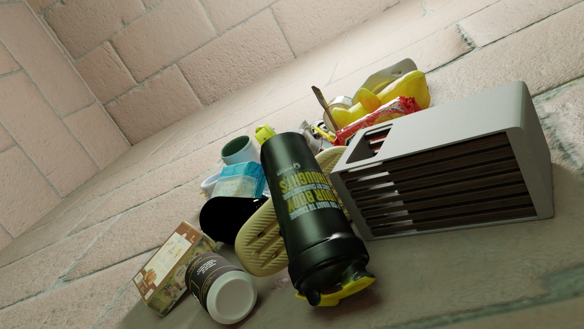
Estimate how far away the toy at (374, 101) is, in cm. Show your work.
Edges: (332, 110), (428, 87)
True span ≈ 19.9 cm
Span in pixels = √((428 − 332)² + (110 − 87)²) = 99 px
Focal length ≈ 420 px
Depth = focal length × true span / span in pixels = 420 × 19.9 / 99 = 84.4 cm
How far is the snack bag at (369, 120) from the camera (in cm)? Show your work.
Edges: (331, 141), (415, 101)
True span ≈ 17.2 cm
Span in pixels = √((415 − 331)² + (141 − 101)²) = 93 px
Depth = focal length × true span / span in pixels = 420 × 17.2 / 93 = 77.7 cm
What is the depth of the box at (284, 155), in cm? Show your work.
Edges: (260, 151), (343, 151)
True span ≈ 18.8 cm
Span in pixels = 343 − 260 = 83 px
Depth = focal length × true span / span in pixels = 420 × 18.8 / 83 = 95.1 cm
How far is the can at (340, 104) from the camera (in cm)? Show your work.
Edges: (349, 96), (327, 128)
True span ≈ 9.1 cm
Span in pixels = √((349 − 327)² + (128 − 96)²) = 39 px
Depth = focal length × true span / span in pixels = 420 × 9.1 / 39 = 98.0 cm
